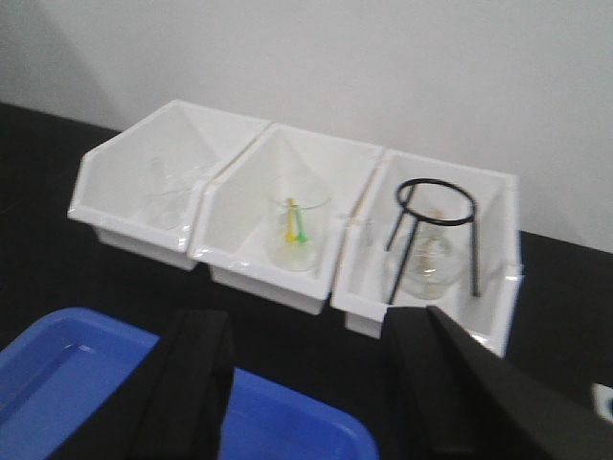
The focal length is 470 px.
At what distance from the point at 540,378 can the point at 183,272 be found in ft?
1.326

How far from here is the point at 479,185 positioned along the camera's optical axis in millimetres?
592

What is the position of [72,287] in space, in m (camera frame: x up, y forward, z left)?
(-0.076, 0.543, 0.272)

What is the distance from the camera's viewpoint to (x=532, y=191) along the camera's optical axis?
64.6 cm

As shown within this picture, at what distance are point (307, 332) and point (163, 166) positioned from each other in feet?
1.041

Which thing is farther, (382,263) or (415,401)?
(382,263)

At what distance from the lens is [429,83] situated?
61.8cm

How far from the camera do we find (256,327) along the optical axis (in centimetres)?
51.0

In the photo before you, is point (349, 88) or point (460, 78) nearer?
point (460, 78)

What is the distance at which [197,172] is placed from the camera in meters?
0.698

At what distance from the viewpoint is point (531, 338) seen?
1.733 ft

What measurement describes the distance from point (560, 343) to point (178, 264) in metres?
0.439

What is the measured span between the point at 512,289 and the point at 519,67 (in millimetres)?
286

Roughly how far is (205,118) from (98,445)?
66.8cm

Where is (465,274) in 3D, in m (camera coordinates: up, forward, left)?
(-0.064, 0.557, -0.177)

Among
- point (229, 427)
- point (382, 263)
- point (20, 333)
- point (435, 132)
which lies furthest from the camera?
point (435, 132)

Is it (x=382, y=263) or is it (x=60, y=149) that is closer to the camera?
(x=382, y=263)

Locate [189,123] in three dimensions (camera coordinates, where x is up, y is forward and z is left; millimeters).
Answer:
(143, 702, 181)

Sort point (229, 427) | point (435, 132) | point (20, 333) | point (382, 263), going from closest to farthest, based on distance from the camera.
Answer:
point (229, 427), point (20, 333), point (382, 263), point (435, 132)

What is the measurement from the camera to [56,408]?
42.5 cm

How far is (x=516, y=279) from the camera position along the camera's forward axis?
17.30 inches

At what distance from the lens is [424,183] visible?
0.533 meters

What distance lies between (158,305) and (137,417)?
1.570 ft
